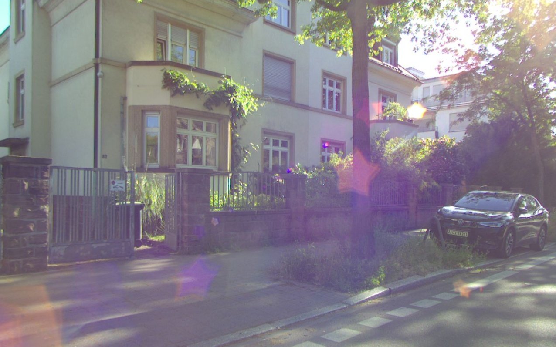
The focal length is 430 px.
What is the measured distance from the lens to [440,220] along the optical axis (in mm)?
9944

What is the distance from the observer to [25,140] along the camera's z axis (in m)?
15.3

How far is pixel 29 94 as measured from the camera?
1536cm

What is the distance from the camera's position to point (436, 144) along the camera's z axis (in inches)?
1024

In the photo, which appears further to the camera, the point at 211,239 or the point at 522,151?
the point at 522,151

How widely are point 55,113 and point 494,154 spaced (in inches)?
950

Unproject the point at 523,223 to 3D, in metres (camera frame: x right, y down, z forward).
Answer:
(6.17, 1.23, 11.40)

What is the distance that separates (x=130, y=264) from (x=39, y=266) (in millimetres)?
1461

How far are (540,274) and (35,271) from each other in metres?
9.21

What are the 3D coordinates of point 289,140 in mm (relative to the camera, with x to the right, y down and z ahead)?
(502, -1388, 19488)

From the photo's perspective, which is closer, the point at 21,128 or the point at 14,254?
the point at 14,254

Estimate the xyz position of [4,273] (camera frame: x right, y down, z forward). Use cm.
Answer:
(-429, 151, 643)

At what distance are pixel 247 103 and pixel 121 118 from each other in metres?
4.63

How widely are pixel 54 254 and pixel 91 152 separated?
6.61 meters

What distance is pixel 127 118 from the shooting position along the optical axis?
13.4m

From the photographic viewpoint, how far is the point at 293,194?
38.0 feet

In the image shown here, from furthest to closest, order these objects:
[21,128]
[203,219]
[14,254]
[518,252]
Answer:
[21,128] → [518,252] → [203,219] → [14,254]

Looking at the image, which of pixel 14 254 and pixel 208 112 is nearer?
pixel 14 254

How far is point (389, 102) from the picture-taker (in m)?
25.9

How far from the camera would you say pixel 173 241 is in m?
9.53

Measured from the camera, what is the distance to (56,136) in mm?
15335

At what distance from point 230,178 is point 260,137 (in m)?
2.64

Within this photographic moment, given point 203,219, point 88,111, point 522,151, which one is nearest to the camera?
point 203,219
